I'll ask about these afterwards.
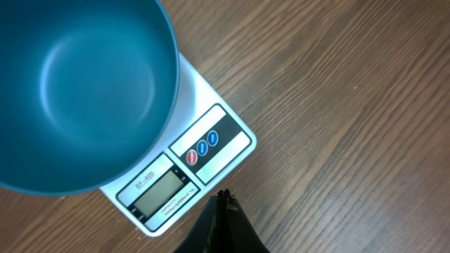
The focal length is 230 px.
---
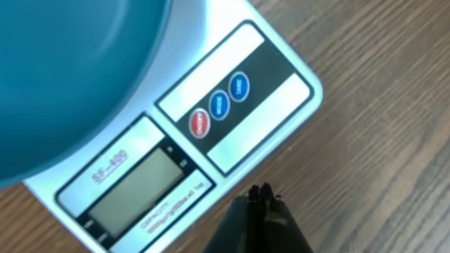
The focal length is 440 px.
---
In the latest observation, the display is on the left.
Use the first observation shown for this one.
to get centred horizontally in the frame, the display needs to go right.
